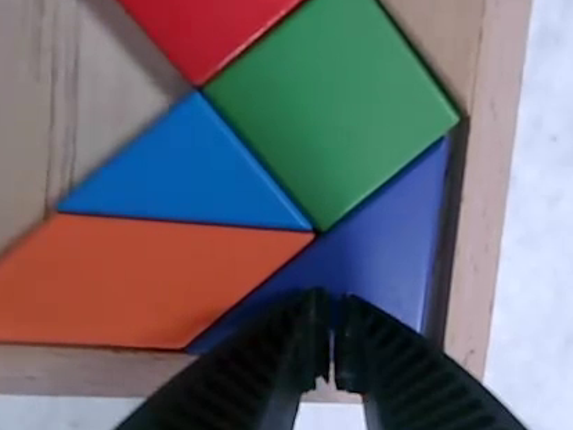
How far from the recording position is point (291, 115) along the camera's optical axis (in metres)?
0.12

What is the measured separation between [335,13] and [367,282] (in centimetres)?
5.1

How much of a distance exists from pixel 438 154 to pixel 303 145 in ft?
0.09

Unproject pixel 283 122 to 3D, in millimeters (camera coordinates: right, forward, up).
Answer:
(-1, 116, 17)

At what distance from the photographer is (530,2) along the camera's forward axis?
4.53 inches

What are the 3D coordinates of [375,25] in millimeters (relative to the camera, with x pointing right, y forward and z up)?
(16, 114, 34)

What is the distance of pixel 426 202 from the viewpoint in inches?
4.71

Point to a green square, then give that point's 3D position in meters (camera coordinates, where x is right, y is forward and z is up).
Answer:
[330, 98], at (0.008, 0.116, 0.021)

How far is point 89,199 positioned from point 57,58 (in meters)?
0.03

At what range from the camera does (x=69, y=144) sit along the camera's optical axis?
4.94 inches

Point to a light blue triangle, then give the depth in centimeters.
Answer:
(187, 174), 11.8 centimeters

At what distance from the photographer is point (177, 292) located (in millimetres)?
122

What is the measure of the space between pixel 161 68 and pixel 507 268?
0.270 feet

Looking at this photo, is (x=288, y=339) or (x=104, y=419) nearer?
(x=288, y=339)

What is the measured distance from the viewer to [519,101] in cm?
12.8

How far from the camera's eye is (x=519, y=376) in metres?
0.13

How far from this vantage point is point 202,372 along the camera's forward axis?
0.10 meters

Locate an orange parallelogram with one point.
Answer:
[112, 282]

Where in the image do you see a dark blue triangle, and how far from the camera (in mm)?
(381,252), 121 mm
